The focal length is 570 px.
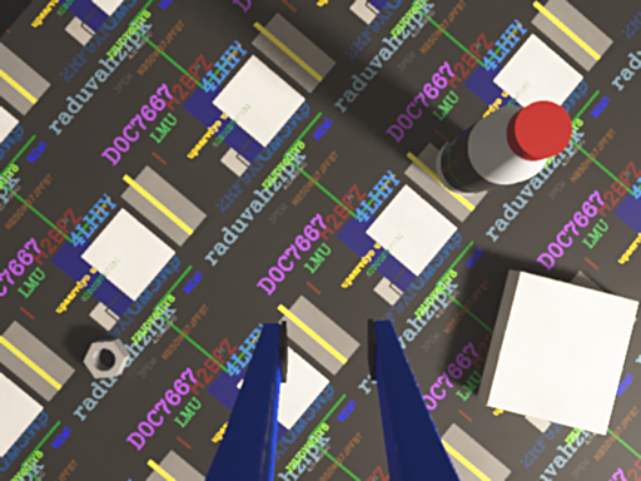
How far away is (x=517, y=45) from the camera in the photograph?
43.8cm

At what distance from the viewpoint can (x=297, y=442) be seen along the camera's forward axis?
43.2cm

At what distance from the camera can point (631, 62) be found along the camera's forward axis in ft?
1.44

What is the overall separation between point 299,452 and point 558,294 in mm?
226

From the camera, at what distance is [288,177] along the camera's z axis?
43.2cm

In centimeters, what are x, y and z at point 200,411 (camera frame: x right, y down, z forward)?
(-9.1, 12.9, 43.0)

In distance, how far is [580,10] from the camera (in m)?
0.44

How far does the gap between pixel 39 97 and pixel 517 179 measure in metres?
0.35

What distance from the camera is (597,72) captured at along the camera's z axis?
0.44m

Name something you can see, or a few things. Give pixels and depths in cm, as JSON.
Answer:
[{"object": "bottle", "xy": [503, 147], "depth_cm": 31.3}, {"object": "box", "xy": [557, 351], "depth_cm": 41.5}, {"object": "nut", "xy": [99, 366], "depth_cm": 42.1}]

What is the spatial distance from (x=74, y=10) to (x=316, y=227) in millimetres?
244

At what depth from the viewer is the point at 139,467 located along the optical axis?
0.43m

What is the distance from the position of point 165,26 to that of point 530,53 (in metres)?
0.28

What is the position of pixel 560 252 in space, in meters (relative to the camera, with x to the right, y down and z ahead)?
(0.185, 0.009, 0.438)

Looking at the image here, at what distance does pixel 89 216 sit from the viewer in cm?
42.8
